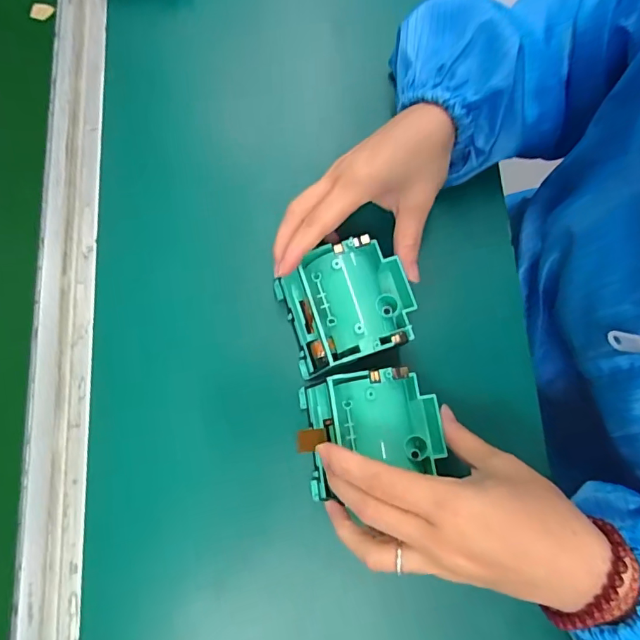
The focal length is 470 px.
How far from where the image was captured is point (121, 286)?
0.789 meters

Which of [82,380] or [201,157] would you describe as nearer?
[82,380]

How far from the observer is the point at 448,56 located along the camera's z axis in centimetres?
28.9

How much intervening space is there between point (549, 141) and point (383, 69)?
0.463 metres

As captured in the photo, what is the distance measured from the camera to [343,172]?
0.921 ft

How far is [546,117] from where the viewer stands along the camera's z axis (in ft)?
1.038

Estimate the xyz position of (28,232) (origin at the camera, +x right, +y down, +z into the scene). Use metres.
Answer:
(-0.463, -0.139, 0.746)

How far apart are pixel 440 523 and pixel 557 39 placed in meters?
0.317

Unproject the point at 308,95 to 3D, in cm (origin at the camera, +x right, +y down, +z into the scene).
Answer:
(-1.7, -34.6, 72.6)

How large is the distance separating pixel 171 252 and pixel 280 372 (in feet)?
0.937

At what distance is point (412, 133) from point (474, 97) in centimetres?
4.2

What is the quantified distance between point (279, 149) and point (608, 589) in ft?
2.409

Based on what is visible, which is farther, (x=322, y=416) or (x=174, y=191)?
(x=174, y=191)

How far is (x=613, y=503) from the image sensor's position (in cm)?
25.5

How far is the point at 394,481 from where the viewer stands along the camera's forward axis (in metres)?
0.229

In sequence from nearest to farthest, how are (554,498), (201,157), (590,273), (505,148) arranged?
(554,498)
(590,273)
(505,148)
(201,157)

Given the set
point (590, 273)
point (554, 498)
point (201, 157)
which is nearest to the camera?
point (554, 498)

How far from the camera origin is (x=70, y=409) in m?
0.310

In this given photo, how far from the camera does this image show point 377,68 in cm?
71.8

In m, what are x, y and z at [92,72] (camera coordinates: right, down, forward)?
(-0.178, -0.193, 0.367)

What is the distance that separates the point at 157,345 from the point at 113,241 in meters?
0.186

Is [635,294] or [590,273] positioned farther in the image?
[590,273]

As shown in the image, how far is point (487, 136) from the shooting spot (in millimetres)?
295
